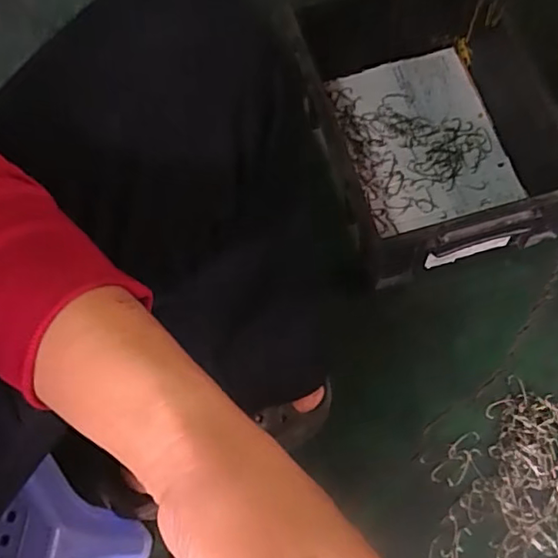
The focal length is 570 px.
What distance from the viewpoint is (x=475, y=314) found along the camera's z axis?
2.116 ft

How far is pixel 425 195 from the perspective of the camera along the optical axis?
717 millimetres

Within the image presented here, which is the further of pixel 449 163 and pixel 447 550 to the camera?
pixel 449 163

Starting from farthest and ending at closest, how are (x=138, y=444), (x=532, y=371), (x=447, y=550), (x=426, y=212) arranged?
(x=426, y=212) → (x=532, y=371) → (x=447, y=550) → (x=138, y=444)

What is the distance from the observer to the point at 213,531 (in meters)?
0.169

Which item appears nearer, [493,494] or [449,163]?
[493,494]

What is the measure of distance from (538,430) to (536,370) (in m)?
0.072

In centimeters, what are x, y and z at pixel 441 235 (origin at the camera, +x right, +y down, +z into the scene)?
(16.4, -4.4, 57.1)

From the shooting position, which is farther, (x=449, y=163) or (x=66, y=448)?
(x=449, y=163)

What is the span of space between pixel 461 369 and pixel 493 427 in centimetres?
7.3

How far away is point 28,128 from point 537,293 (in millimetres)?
558

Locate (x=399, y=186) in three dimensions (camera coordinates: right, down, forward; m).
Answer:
(0.152, -0.114, 0.724)

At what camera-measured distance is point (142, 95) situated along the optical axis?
29.4 cm

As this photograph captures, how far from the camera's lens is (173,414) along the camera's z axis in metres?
0.189

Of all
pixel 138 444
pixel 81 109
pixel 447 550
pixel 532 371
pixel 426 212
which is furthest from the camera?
pixel 426 212

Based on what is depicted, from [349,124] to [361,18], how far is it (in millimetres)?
120

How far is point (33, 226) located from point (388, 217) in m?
0.520

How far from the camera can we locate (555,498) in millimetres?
552

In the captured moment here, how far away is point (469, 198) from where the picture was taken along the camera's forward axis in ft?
2.328

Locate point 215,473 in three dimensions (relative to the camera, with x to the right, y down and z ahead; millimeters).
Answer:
(-19, 60, 176)

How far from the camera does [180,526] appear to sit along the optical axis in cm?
17.8

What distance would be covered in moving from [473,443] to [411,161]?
0.364 meters

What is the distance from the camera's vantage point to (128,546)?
538 mm
